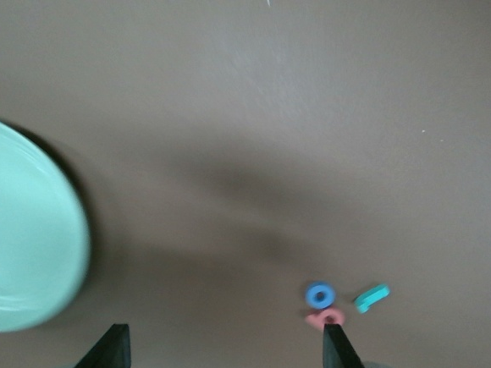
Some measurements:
**How far is the green plate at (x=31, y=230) in front of your fingers, counting only the gripper's forward direction? I need it in centimetres. Tell me briefly.**
13.5 cm along the approach axis.

**In the wrist-mounted camera's picture, how far above or below the tool's aim does the green plate appear? I need it in centimetres. Tell me briefly.**
That's 2.9 cm up, gripper frame.

**The green plate sideways from the fingers: how far? I need it in centimetres. Tell me briefly.**
Should be 18.7 cm left.

